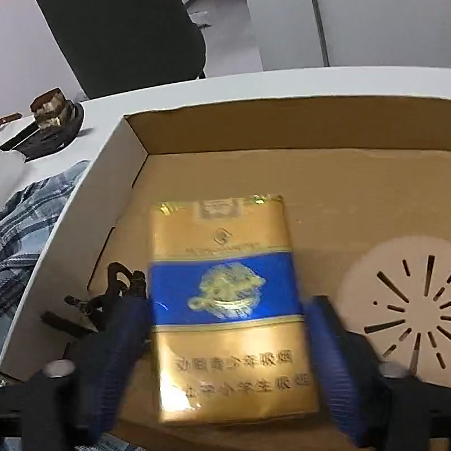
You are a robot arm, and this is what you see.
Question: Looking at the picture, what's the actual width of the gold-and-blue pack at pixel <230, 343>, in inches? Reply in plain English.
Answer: That'd be about 2.0 inches.

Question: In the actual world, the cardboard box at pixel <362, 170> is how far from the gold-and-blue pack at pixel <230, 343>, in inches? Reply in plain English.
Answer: Approximately 5.4 inches.

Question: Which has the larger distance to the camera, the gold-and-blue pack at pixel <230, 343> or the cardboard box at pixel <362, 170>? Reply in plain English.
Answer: The cardboard box is more distant.

